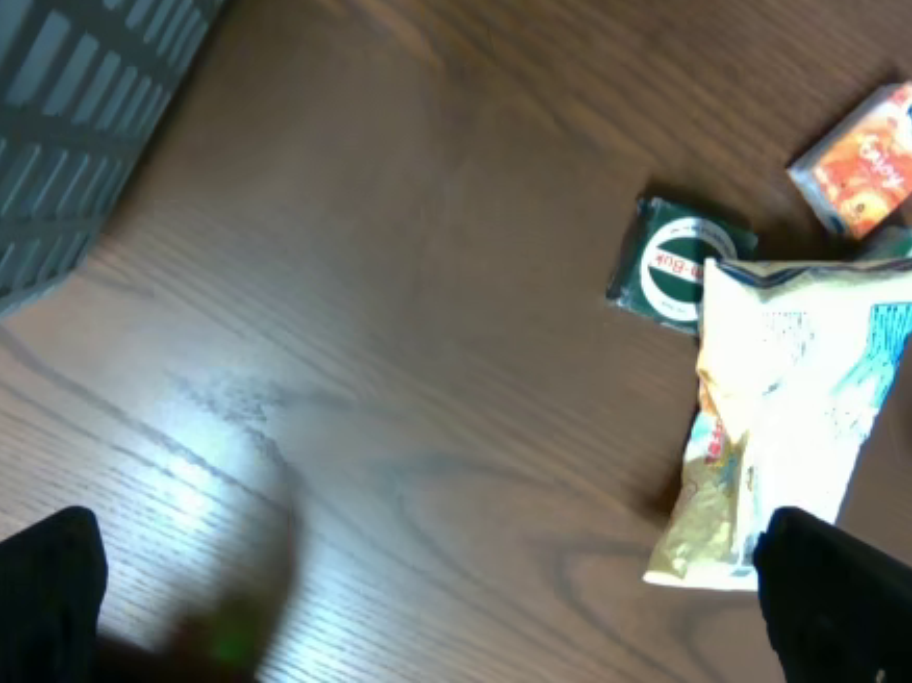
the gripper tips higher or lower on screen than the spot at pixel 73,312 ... lower
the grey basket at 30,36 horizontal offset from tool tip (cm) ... left by 10
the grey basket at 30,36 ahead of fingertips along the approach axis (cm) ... 12
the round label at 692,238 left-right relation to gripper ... right
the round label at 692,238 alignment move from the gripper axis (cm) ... right by 14 and down by 5
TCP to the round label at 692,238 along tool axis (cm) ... 27
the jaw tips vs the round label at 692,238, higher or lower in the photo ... lower
